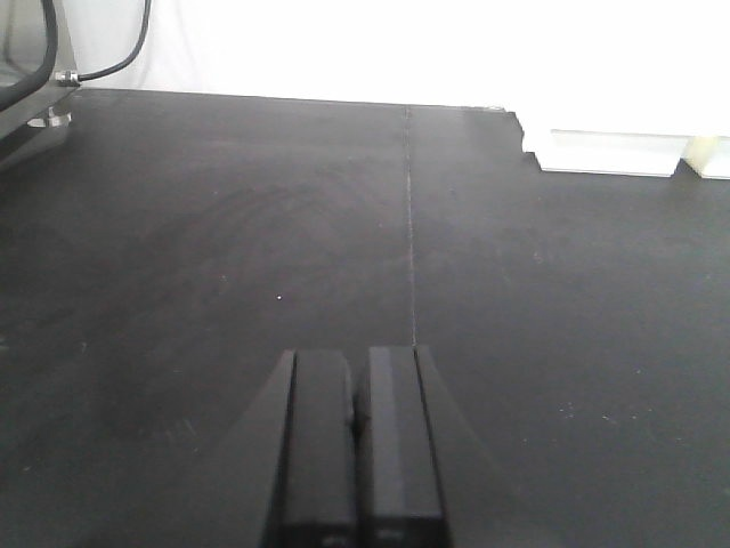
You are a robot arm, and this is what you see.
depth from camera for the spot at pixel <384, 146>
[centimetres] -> 62.8 centimetres.
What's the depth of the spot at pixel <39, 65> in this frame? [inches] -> 25.4 inches.
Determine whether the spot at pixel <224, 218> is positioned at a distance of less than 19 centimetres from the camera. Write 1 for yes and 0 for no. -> 0
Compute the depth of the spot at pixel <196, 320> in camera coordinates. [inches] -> 14.5 inches.
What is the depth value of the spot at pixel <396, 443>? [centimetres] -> 8.4 centimetres.
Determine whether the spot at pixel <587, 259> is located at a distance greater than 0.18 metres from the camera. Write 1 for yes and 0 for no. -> 1
